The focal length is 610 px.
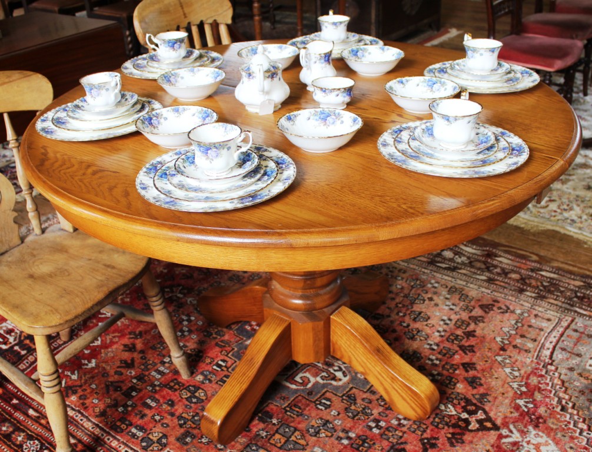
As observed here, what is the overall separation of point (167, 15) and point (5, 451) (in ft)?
4.86

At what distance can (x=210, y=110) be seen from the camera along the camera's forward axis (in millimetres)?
1370

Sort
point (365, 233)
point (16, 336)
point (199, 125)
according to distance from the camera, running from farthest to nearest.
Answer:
point (16, 336)
point (199, 125)
point (365, 233)

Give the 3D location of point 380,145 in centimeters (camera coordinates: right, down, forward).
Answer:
(18, -17, 129)

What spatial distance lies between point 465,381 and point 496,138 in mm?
746

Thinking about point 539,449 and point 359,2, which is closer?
point 539,449

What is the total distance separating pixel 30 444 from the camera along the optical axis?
1.56 m

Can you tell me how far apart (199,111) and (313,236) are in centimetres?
53

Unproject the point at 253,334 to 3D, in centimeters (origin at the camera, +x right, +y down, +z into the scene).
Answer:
(-13, 34, 191)

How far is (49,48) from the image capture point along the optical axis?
126 inches

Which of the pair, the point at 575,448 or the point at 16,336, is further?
the point at 16,336

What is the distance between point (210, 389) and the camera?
170 cm

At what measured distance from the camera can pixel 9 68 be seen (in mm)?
3047

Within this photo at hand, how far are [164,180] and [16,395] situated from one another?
962mm

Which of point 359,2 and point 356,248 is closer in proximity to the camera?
point 356,248

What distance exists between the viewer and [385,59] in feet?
5.76

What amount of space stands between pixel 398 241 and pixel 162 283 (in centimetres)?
129

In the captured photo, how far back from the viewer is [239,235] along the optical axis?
3.31 ft

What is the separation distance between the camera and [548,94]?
1586mm

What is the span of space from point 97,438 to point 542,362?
4.08 ft

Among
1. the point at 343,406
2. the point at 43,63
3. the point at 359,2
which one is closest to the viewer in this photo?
the point at 343,406

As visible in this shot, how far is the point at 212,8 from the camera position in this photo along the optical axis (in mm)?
2273

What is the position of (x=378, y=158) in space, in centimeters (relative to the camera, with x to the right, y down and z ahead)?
(17, -14, 127)
